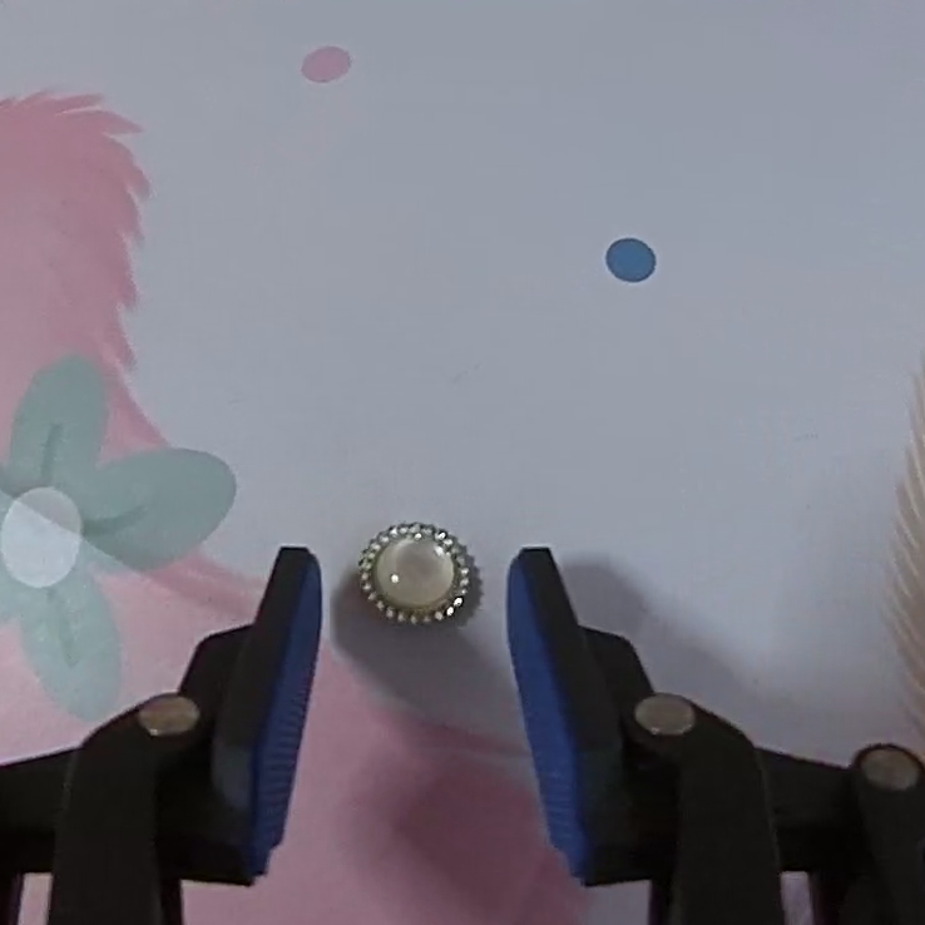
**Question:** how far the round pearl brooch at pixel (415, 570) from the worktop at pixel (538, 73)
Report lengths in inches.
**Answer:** 4.7 inches

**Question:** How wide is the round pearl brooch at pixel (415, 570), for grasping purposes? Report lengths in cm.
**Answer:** 2.2 centimetres

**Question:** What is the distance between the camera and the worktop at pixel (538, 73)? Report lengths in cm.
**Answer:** 17.7 centimetres

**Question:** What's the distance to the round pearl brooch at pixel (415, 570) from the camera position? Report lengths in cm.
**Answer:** 13.6 centimetres

